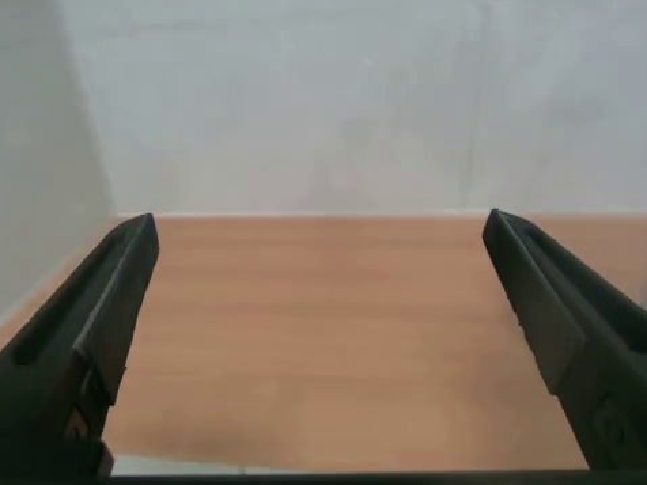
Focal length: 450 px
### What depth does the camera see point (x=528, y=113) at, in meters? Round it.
0.87 m.

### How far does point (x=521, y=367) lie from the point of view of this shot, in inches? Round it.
23 in.

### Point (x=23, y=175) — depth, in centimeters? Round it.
76 cm.

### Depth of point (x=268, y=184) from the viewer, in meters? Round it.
0.97 m.

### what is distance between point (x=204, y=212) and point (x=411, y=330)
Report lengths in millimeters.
576 mm.

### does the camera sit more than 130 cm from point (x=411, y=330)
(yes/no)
No.

